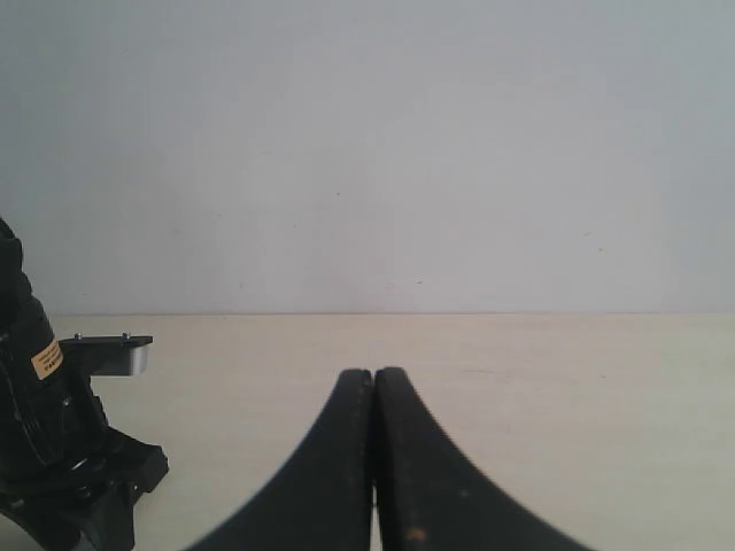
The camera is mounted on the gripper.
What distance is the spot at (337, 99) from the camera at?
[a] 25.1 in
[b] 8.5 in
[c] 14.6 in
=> a
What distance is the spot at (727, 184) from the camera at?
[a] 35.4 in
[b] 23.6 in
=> b
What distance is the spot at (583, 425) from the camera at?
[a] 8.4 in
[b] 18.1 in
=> b
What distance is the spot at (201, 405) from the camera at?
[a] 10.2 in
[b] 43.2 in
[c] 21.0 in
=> c
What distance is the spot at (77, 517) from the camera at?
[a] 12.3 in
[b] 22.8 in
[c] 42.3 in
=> a
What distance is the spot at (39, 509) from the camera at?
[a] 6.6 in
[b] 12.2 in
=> b
